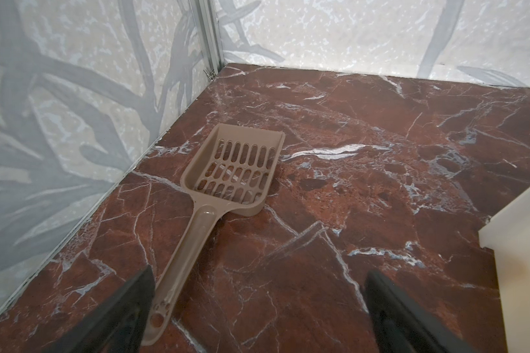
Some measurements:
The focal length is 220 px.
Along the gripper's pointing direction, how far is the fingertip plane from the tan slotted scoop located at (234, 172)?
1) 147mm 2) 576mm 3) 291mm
1)

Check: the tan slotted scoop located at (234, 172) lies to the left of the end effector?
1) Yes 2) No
1)

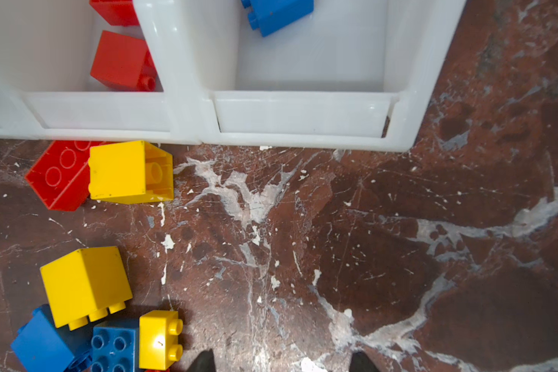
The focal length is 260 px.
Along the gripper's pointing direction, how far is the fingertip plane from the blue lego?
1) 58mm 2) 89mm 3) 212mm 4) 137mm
4)

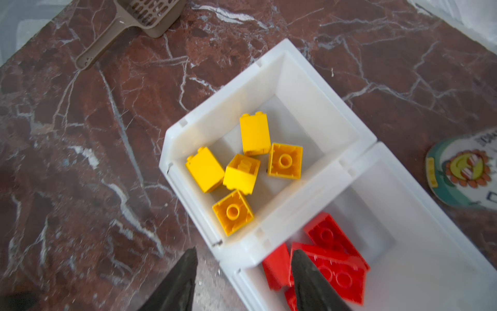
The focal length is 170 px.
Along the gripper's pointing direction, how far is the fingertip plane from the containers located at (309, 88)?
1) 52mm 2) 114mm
2)

